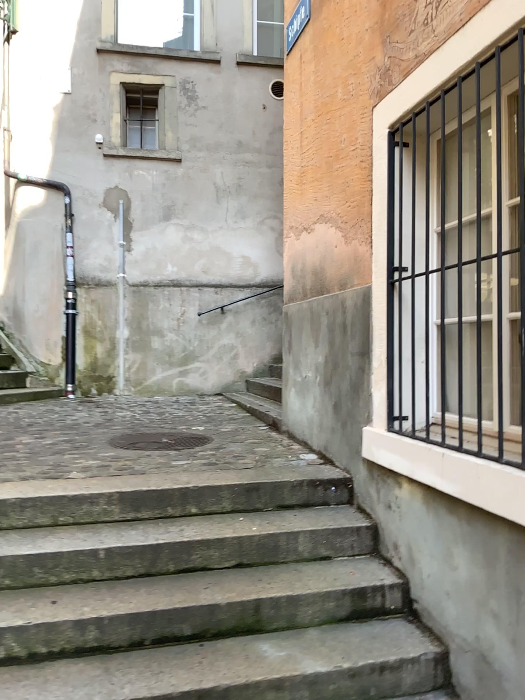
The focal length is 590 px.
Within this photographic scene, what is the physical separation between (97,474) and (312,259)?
1819mm

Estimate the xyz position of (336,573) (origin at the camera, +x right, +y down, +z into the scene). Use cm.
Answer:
(33, 99, 261)

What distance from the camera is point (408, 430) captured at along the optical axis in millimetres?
2652

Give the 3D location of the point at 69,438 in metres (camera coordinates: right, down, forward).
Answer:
(-1.31, 0.60, 4.00)

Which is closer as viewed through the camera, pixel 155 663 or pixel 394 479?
pixel 155 663

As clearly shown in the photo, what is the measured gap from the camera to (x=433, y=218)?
2750 millimetres

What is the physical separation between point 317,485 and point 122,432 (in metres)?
1.65

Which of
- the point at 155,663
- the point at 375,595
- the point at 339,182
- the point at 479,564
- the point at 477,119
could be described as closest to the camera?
the point at 479,564

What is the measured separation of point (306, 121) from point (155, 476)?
2.46 meters

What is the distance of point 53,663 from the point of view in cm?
217

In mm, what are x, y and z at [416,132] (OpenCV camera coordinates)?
(726, -1023, 2759)

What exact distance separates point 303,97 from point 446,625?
3226 millimetres

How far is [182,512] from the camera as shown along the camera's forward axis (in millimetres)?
2915

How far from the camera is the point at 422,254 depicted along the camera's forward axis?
110 inches

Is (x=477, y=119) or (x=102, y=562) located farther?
(x=102, y=562)

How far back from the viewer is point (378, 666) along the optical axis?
7.19 feet

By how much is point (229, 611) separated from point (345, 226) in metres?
2.00

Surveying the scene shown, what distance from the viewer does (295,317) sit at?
4.06 meters

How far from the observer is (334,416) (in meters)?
3.34

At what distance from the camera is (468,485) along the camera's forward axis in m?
2.07

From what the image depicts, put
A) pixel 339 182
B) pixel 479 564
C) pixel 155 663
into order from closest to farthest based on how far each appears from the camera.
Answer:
pixel 479 564, pixel 155 663, pixel 339 182

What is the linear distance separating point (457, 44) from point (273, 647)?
2.39m

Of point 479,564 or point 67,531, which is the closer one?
point 479,564
